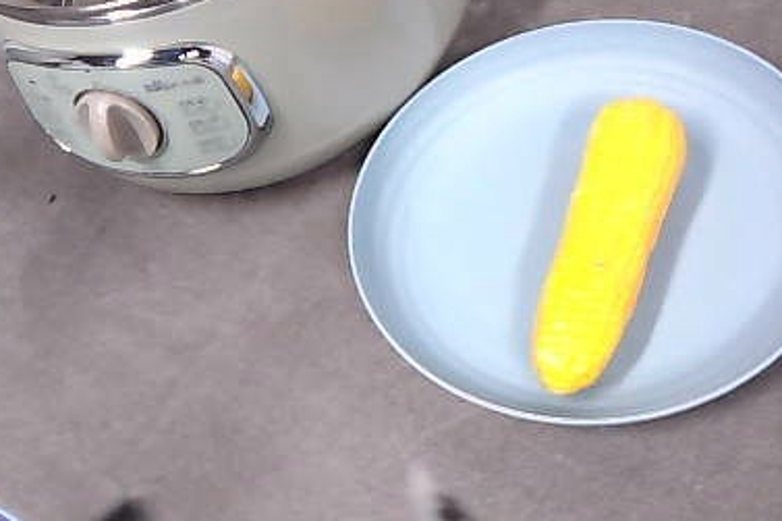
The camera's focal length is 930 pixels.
Q1. 5 cm of clearance, enough for the yellow corn located at <633, 160>?
A. No
B. Yes
A1. B. Yes

Q2. Distance of the knob located at <117, 121> relative to the yellow corn located at <633, 160>?
A. 44.4 cm
B. 10.4 cm
C. 91.8 cm
D. 21.4 cm
A2. D. 21.4 cm

Q3. Looking at this photo, what's the depth of the yellow corn located at <633, 160>?
A. 37.7 cm
B. 79.9 cm
C. 17.8 cm
A3. A. 37.7 cm

Q4. Can you estimate how long the yellow corn located at <633, 160> is?
A. 12.9 cm
B. 7.5 cm
A4. A. 12.9 cm

Q5. Estimate how far from the lens the plate located at <463, 192> is.
A. 20.3 cm
B. 43.7 cm
C. 94.0 cm
D. 9.4 cm
A5. B. 43.7 cm

